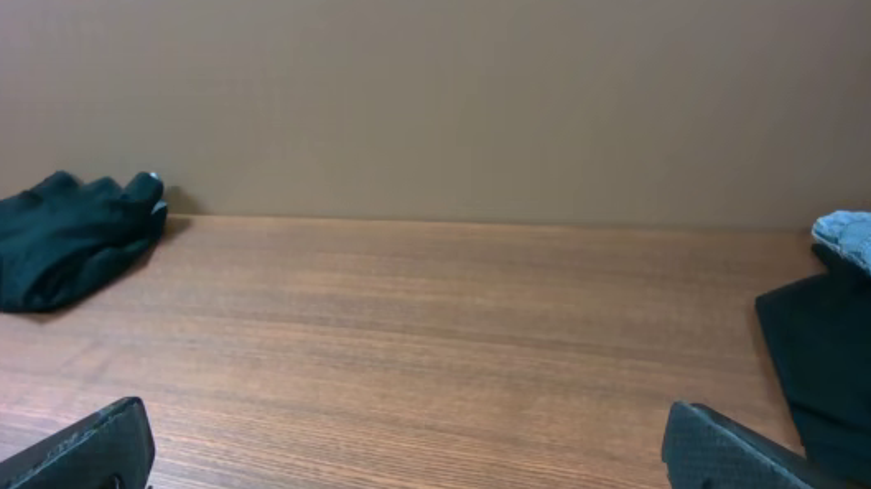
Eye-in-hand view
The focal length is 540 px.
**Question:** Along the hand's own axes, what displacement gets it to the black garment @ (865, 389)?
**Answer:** 27.6 cm to the right, 15.6 cm down and 18.9 cm forward.

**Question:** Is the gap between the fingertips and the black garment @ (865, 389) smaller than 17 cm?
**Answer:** No.

